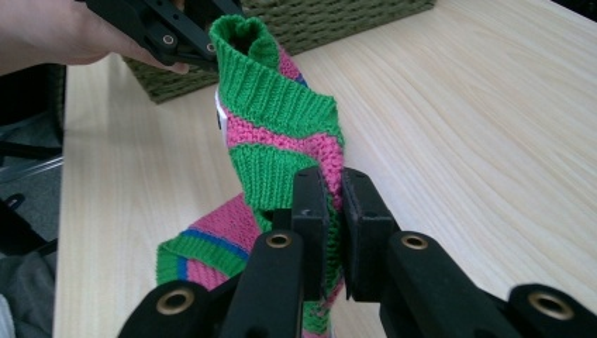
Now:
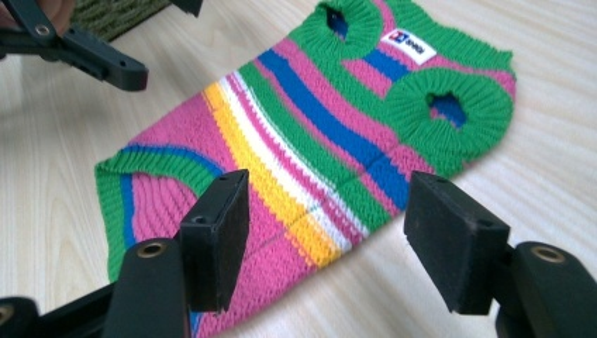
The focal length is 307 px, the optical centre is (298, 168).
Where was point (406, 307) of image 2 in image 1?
out of view
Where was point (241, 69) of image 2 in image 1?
hidden
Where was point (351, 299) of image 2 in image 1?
out of view
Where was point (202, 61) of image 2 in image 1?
hidden
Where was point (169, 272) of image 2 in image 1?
on the gripper
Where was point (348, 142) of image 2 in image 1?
hidden
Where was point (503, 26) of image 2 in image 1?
[547, 185]
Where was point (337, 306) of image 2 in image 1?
out of view
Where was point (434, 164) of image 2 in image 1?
hidden
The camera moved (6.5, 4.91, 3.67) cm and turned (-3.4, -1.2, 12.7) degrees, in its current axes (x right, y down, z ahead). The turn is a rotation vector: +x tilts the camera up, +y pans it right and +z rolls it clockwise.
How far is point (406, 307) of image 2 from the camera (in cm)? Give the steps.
Match in image 1: out of view, so can't triangulate
Depth ≈ 13.9 cm
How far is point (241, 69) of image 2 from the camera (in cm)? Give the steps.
Match in image 1: hidden, so can't triangulate
Depth ≈ 23.9 cm
